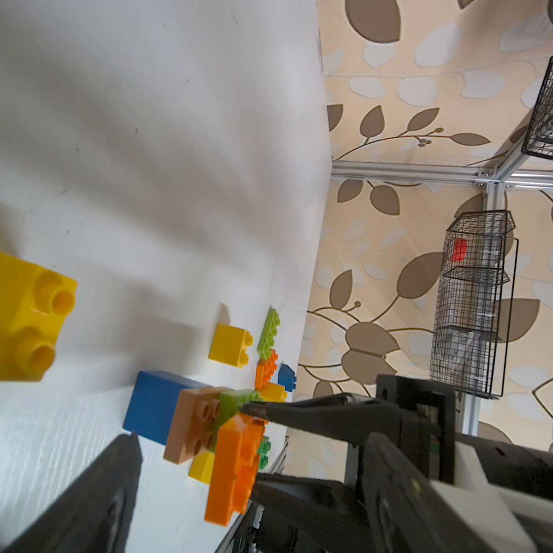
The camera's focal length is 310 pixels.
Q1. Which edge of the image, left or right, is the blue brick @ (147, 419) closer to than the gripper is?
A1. left

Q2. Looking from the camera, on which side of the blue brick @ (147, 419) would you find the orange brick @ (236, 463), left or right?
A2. right

